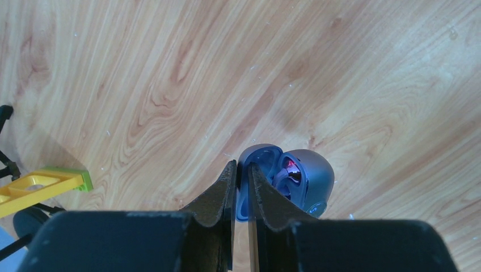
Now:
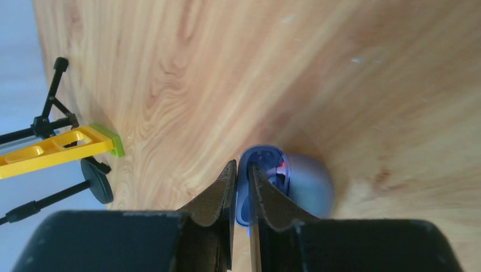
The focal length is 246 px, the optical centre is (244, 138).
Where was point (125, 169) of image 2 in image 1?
[91, 204]
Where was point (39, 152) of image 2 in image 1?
[2, 199]
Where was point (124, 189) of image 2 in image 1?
hidden
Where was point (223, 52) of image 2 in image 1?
[210, 87]
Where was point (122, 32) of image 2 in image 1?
[107, 78]
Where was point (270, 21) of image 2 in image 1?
[242, 69]
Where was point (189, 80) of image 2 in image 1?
[180, 108]
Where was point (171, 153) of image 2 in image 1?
[158, 169]
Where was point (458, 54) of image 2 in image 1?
[329, 80]
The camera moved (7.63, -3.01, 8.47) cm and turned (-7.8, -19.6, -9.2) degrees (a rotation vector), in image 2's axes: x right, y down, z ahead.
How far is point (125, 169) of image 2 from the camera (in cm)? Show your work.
In image 1: (91, 204)
Lens distortion: small
Without the rotation = (91, 204) rotated by (7.8, 19.6, 9.2) degrees = (188, 148)
Parallax in x = 188 − 125 = 63 px
Pixels from centre = 188 − 244 = -56 px
Depth = (focal length × move right − pixels from centre × move ahead) ÷ parallax = (246 × 7.63 − (-56) × 8.47) ÷ 63 = (1876.98 − (-474.32)) ÷ 63 = 2351.3 ÷ 63 = 37.3 cm
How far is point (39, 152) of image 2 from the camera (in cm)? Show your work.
In image 1: (2, 199)
Lens distortion: small
Without the rotation = (2, 199) rotated by (7.8, 19.6, 9.2) degrees = (129, 131)
Parallax in x = 129 − 39 = 90 px
Pixels from centre = 129 − 244 = -115 px
Depth = (focal length × move right − pixels from centre × move ahead) ÷ parallax = (246 × 7.63 − (-115) × 8.47) ÷ 90 = (1876.98 − (-974.05)) ÷ 90 = 2851.03 ÷ 90 = 31.7 cm
